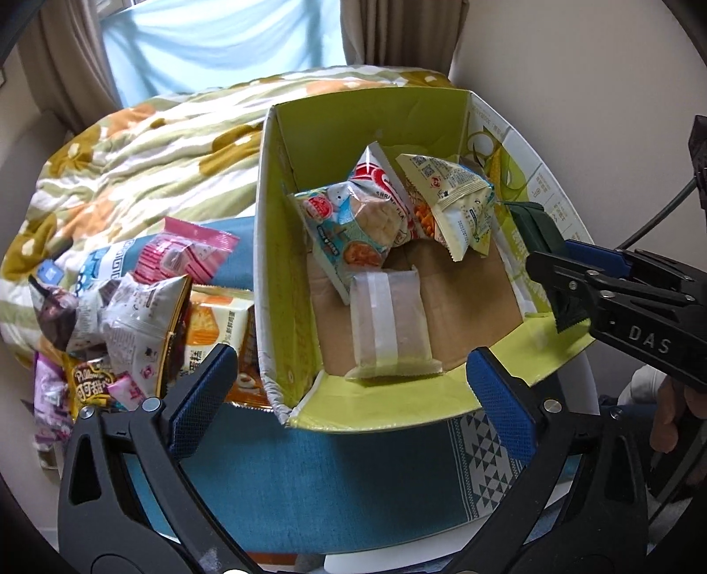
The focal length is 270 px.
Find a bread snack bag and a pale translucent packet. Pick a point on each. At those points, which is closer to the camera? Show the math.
Bread snack bag: pixel (353, 230), depth ≈ 23.0 cm
Pale translucent packet: pixel (391, 327), depth ≈ 20.7 cm
Depths: 20.7 < 23.0
Closer: pale translucent packet
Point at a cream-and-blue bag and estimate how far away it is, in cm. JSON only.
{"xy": [450, 199], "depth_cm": 22.4}
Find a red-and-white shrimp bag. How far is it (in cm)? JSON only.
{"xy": [389, 186], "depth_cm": 23.3}
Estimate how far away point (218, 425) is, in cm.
20.3
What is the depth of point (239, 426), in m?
0.205
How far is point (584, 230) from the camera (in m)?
0.155
